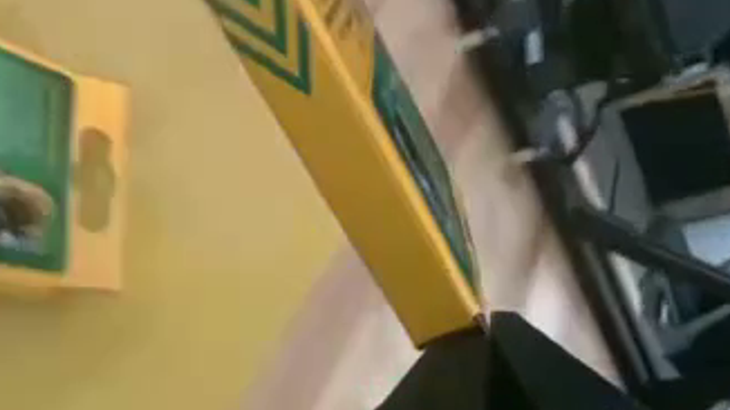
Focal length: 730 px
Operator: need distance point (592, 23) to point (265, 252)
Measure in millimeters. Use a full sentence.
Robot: Between point (592, 23) and point (265, 252), the distance is 367 millimetres.
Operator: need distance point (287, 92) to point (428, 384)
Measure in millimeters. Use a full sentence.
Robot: Between point (287, 92) and point (428, 384), the distance is 37 millimetres.
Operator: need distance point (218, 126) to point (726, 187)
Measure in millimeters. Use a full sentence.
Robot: Between point (218, 126) and point (726, 187), the distance is 4424 millimetres.
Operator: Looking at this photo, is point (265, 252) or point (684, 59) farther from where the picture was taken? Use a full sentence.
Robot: From the camera's viewpoint, the farther of point (265, 252) and point (684, 59) is point (684, 59).
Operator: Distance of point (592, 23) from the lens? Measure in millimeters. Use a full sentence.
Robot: Measured from the camera, point (592, 23) is 558 millimetres away.
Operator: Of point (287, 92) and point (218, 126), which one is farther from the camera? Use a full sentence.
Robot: Between point (218, 126) and point (287, 92), the one lying at greater depth is point (218, 126).
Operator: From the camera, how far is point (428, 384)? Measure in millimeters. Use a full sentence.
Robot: From where the picture was taken, point (428, 384) is about 79 millimetres away.
